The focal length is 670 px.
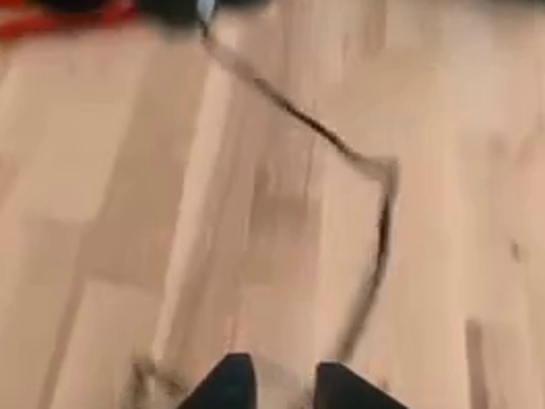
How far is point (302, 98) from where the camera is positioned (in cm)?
48.2

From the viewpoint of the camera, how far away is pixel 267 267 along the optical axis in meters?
0.393

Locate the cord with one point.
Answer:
(385,224)

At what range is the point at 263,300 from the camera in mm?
379

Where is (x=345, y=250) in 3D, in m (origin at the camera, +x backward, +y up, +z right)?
(-0.412, -0.029, 0.044)

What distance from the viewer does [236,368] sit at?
9.8 cm

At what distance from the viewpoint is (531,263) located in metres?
0.435

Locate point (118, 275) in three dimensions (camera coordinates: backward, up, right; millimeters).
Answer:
(-369, -40, -87)

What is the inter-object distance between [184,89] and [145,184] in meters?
0.087

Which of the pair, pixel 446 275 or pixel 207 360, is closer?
pixel 207 360

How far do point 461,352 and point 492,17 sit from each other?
0.315 meters

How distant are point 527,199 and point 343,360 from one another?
0.188 metres

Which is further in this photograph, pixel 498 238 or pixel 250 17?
pixel 250 17

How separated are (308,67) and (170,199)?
161mm

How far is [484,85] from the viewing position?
20.77 inches

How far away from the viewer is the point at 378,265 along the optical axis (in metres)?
0.409

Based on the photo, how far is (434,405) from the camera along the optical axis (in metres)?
0.362
